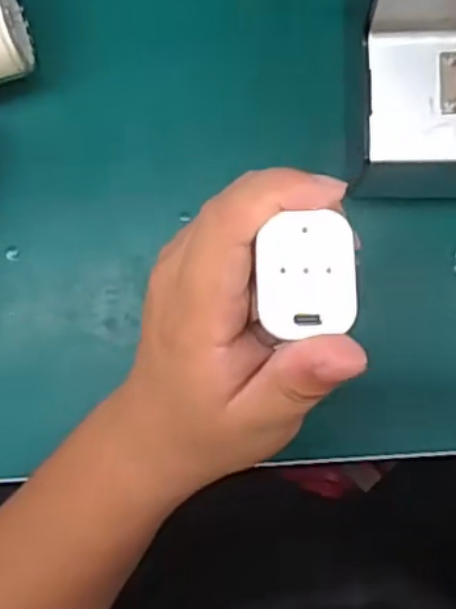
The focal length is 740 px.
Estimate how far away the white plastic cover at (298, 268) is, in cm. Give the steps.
Endpoints: (305, 210), (305, 339)
Real size ≈ 3.9 cm
Size in the image = 339 - 210 = 129 px
Depth = focal length × real size / size in the image = 740 × 3.9 / 129 = 22.4 cm
